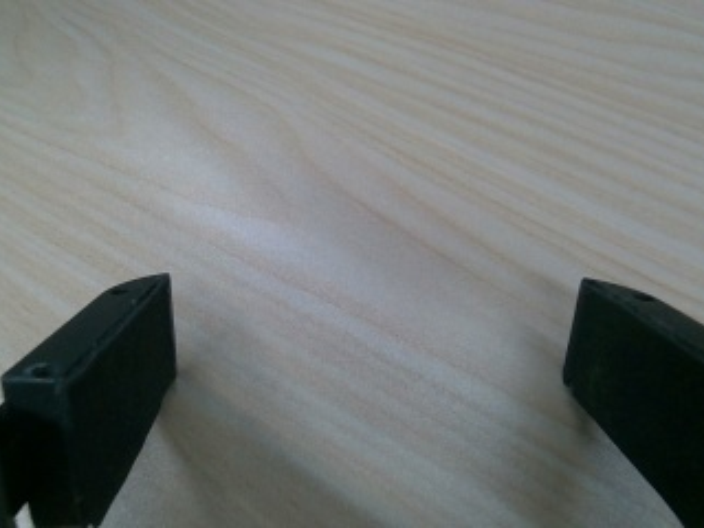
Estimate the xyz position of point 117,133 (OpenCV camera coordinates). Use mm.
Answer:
(-66, -37, 131)

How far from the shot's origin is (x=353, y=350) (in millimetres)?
104

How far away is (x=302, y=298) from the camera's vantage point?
11.0 cm

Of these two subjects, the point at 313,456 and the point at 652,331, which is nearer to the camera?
the point at 652,331

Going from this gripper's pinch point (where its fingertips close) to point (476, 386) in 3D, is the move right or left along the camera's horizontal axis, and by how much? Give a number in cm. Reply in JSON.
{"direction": "right", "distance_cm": 2.4}

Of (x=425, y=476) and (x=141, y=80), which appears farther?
(x=141, y=80)

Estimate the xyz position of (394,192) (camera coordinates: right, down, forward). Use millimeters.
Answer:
(11, -19, 126)

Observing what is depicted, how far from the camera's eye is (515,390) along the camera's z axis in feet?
0.336

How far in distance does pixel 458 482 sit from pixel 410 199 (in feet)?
0.220

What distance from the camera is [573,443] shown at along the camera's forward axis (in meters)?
0.098

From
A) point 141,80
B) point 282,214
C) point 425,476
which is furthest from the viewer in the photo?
point 141,80

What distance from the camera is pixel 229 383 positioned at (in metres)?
0.099

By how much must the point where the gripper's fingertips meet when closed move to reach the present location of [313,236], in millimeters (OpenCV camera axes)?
(-11, -13, 5)

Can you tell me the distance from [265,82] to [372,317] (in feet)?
0.268

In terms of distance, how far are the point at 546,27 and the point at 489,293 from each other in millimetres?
104

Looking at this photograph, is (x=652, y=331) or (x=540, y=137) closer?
(x=652, y=331)

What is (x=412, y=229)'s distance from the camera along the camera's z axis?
12.0 cm

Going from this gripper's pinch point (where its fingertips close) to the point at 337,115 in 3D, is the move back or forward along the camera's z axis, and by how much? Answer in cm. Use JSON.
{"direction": "forward", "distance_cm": 2.5}

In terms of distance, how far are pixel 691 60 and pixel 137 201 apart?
173mm

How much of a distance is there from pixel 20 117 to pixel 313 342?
0.109 m

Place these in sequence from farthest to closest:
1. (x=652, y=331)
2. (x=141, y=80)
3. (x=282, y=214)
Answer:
(x=141, y=80) → (x=282, y=214) → (x=652, y=331)

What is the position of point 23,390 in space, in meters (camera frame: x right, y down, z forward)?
(-0.035, 0.014, 0.049)

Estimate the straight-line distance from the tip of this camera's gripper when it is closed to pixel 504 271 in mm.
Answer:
35

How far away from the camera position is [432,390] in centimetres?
10.1

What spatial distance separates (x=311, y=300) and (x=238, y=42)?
0.307 feet

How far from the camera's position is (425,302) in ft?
0.364

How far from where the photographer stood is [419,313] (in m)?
0.110
